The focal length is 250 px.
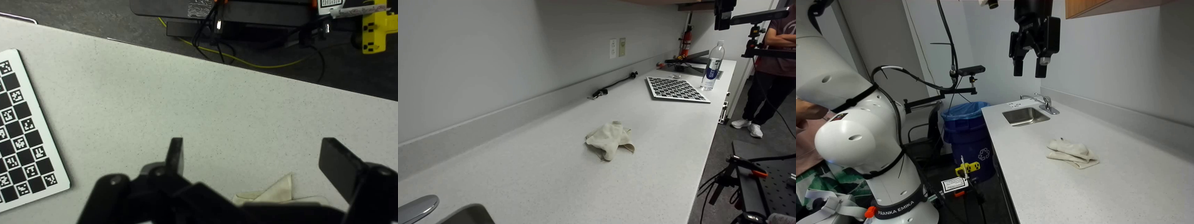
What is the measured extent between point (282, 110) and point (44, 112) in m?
0.498

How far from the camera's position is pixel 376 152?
1.744 feet

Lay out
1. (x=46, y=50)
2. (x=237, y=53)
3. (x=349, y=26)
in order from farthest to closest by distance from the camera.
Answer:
(x=237, y=53), (x=349, y=26), (x=46, y=50)

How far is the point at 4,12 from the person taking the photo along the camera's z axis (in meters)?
1.366

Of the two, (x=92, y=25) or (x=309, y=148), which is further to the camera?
(x=92, y=25)

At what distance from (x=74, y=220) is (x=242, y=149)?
1.315 feet

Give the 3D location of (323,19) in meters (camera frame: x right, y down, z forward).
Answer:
(0.257, -0.192, 0.525)

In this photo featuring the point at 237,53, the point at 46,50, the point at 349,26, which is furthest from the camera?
the point at 237,53

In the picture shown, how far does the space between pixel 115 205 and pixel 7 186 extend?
1.980ft

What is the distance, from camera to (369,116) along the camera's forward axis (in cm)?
52.2

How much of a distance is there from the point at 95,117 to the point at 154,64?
16.9 centimetres

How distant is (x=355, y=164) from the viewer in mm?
124

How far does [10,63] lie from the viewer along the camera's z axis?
1.693 feet

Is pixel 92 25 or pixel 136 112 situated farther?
pixel 92 25

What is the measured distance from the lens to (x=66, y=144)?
54.3cm

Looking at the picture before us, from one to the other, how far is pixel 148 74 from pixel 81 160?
0.779 feet

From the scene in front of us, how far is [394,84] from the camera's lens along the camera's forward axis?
1.363 metres

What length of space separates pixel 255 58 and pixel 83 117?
1029mm

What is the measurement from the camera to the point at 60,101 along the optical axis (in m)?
0.532

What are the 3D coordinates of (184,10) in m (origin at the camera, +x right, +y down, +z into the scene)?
(-0.032, -0.224, 0.563)

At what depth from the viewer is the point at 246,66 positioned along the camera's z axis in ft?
4.481

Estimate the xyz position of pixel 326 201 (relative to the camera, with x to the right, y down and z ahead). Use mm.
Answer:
(277, 194, 546)
